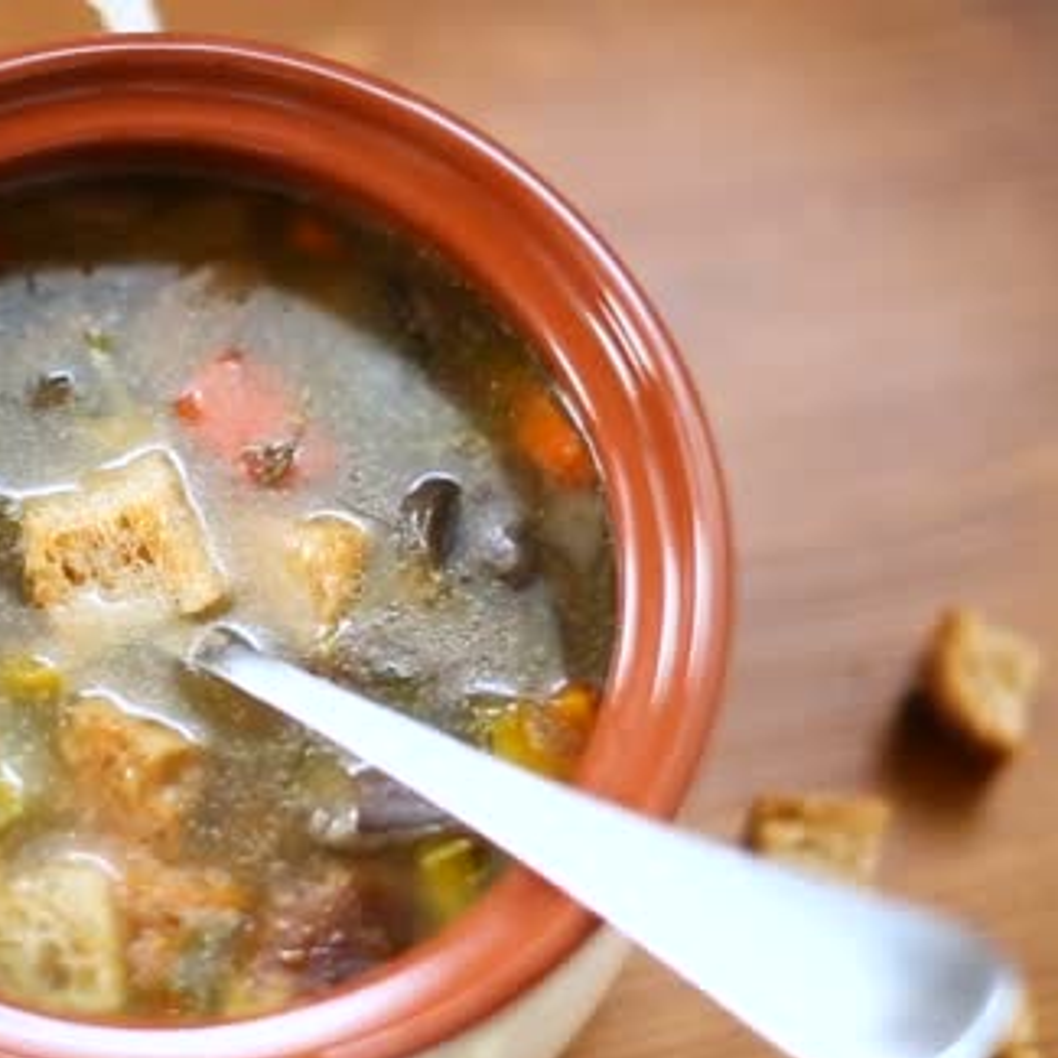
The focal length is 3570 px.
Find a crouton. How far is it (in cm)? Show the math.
Location: (122, 538)
Endpoints: (21, 532), (206, 545)
Apparent span = sqrt((206 - 21)^2 + (545 - 532)^2) = 185 px
Real span ≈ 2.1 cm
Depth = focal length * real span / apparent span = 3570 * 2.1 / 185 = 40.5 cm
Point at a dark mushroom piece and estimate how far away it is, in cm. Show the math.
Location: (379, 818)
Endpoints: (310, 825), (460, 825)
Apparent span = 460 - 310 = 150 px
Real span ≈ 1.6 cm
Depth = focal length * real span / apparent span = 3570 * 1.6 / 150 = 38.1 cm
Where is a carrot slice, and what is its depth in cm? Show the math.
Location: (252, 421)
Endpoints: (196, 375), (323, 473)
Apparent span = sqrt((323 - 196)^2 + (473 - 375)^2) = 160 px
Real span ≈ 1.9 cm
Depth = focal length * real span / apparent span = 3570 * 1.9 / 160 = 42.4 cm
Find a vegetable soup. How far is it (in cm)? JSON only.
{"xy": [92, 548], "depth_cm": 40.7}
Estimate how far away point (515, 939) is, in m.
0.36
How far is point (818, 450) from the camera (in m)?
0.47
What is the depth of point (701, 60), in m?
0.50
